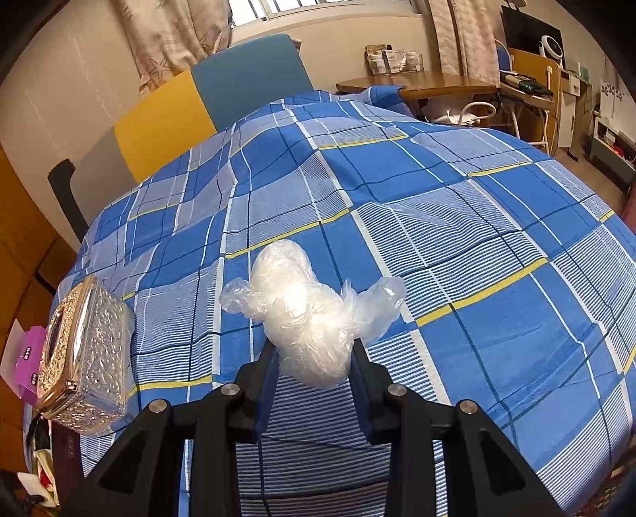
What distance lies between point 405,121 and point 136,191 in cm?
77.6

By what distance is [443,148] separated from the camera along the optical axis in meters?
0.318

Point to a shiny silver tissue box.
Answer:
(83, 358)

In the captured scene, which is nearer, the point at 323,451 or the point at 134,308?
the point at 323,451

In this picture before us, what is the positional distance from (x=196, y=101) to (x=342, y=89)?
616 millimetres

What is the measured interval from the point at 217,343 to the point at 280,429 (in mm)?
108

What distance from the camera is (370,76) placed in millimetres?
887

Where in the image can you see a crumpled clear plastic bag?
(305, 310)

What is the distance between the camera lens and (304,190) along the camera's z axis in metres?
0.344

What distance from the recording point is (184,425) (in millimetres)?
59

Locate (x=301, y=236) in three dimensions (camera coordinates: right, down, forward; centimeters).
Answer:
(-1.3, -4.9, 28.2)

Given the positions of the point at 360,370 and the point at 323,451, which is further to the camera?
the point at 323,451

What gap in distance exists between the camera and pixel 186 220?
48.3 cm

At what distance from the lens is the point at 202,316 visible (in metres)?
0.249

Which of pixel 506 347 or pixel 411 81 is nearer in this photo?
pixel 506 347

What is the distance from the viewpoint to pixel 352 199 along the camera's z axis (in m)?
0.291

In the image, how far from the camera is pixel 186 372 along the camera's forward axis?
0.210 meters

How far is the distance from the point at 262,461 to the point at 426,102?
3.527 feet

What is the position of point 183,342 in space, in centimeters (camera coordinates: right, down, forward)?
(-14.1, 7.0, 23.4)
